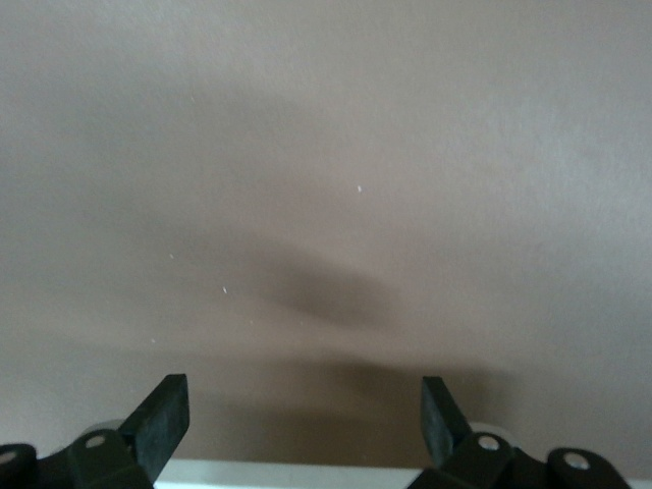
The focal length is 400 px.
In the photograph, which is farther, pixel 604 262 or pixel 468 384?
pixel 468 384

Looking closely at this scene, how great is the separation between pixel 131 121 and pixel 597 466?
0.233 metres

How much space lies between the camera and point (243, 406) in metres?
0.247

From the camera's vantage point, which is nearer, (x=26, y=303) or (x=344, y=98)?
(x=344, y=98)

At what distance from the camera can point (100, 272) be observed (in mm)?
231

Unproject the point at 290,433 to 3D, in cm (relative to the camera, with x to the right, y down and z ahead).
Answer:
(-2.4, 11.7, 25.0)

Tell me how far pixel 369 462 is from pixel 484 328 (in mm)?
114

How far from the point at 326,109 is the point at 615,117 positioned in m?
0.137

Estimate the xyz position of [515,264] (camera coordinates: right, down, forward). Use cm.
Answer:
(9.9, 0.8, 20.8)

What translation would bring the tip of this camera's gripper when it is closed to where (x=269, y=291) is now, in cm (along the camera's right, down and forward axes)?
(-2.4, -3.8, 6.0)

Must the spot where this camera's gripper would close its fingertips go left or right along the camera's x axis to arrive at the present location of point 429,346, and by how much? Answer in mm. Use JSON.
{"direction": "right", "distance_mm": 67}

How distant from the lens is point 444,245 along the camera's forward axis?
0.208 m

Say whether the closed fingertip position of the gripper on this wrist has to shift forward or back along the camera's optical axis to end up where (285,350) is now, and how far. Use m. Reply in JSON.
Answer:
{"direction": "forward", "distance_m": 0.070}

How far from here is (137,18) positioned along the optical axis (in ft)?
0.627

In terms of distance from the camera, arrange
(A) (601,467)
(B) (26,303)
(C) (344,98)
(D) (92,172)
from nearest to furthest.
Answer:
(A) (601,467), (C) (344,98), (D) (92,172), (B) (26,303)

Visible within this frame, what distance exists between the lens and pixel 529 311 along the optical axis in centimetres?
21.4

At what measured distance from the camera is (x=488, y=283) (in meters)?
0.212

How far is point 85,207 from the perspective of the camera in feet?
0.722

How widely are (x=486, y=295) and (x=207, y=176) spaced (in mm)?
163

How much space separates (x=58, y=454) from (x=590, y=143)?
0.240 metres

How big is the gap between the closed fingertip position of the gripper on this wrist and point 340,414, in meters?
0.089

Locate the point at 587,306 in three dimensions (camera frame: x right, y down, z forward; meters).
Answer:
(0.138, 0.031, 0.210)

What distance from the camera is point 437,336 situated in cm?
22.3

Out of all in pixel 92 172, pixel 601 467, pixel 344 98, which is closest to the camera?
pixel 601 467

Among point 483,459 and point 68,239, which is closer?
point 483,459

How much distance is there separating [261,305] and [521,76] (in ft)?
0.580

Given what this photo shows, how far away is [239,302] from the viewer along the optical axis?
0.747 feet
